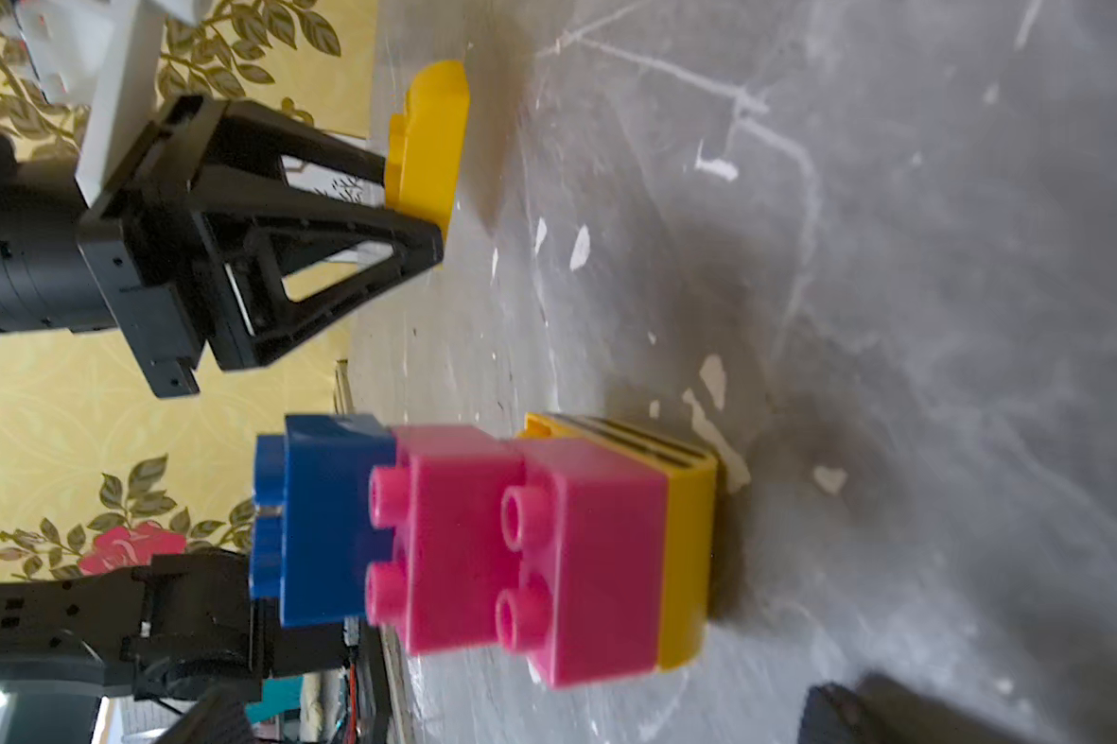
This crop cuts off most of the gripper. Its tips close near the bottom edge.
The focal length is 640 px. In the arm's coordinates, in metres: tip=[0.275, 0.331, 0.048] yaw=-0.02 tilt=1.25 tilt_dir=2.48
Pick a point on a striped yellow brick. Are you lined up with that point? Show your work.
Striped yellow brick: at (684, 551)
Spot straight below the gripper: (745, 684)
Gap right in the image ≈ 0.001 m
Gap up in the image ≈ 0.021 m
Image right, in the arm's axes = (cos(yaw), sin(yaw)) = (cos(-0.02), sin(-0.02)) = (1.000, -0.020)
Image up, in the arm's axes = (-sin(yaw), cos(yaw)) = (0.020, 1.000)
Move = gap right × image right + gap up × image up = 0.001 × (1.000, -0.020) + 0.021 × (0.020, 1.000) = (0.001, 0.021) m
Target = tip + move = (0.275, 0.331) + (0.001, 0.021) = (0.276, 0.352) m
Distance to move = √(0.001² + 0.021²) = 0.021 m
Lined up (within 0.02 m)? 0.021 ≥ 0.02, so no
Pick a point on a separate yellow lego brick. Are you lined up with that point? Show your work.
Separate yellow lego brick: at (425, 150)
Spot straight below the gripper: (745, 684)
Gap right in the image ≈ -0.100 m
Gap up in the image ≈ 0.126 m
Image right, in the arm's axes = (cos(yaw), sin(yaw)) = (cos(-0.02), sin(-0.02)) = (1.000, -0.020)
Image up, in the arm's axes = (-sin(yaw), cos(yaw)) = (0.020, 1.000)
Move = gap right × image right + gap up × image up = -0.100 × (1.000, -0.020) + 0.126 × (0.020, 1.000) = (-0.097, 0.128) m
Target = tip + move = (0.275, 0.331) + (-0.097, 0.128) = (0.178, 0.459) m
Distance to move = √((-0.097)² + 0.128²) = 0.161 m
Lined up (within 0.02 m)? 0.161 ≥ 0.02, so no
